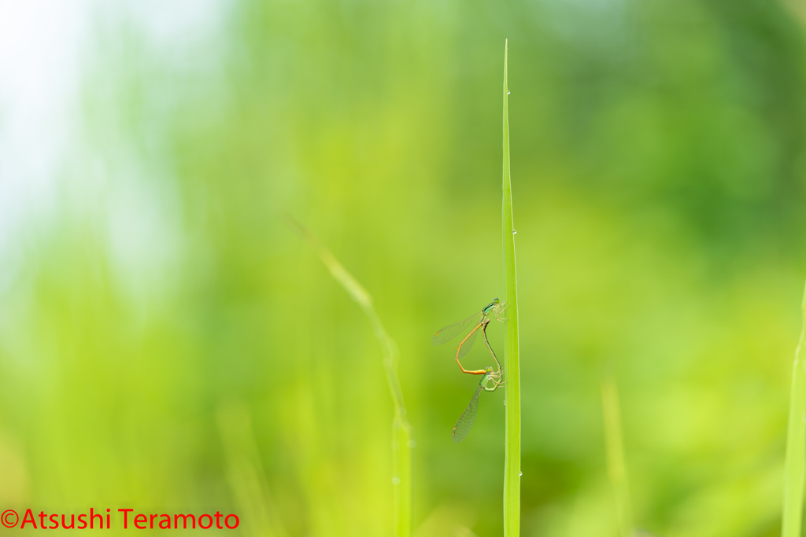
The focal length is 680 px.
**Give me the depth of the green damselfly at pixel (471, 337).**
approx. 186 mm

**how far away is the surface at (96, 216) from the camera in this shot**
approx. 203 mm

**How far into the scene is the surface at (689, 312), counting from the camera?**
approx. 229 mm

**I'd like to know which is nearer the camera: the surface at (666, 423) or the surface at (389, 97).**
the surface at (666, 423)

